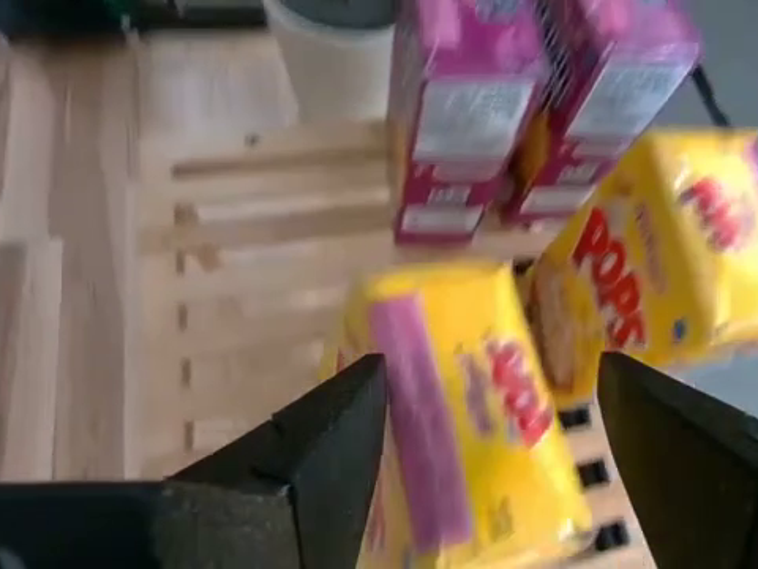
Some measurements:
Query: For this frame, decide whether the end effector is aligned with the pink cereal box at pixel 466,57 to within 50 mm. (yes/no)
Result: no
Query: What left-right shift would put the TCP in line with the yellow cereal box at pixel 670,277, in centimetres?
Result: right by 5.7
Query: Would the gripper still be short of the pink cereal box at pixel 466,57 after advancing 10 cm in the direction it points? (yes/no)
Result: no
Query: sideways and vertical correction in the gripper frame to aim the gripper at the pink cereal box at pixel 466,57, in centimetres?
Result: left by 0.6, up by 6.6
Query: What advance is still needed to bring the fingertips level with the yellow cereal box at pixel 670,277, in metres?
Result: 0.053
